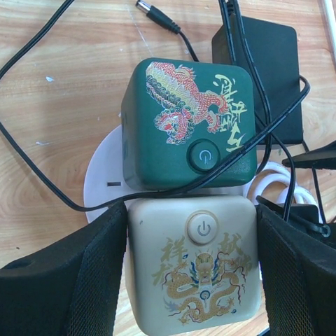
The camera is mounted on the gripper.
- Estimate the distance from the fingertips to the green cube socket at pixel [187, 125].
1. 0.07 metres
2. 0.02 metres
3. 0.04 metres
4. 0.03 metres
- 3.
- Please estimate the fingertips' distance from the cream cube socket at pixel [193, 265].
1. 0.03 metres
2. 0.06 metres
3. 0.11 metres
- 1.
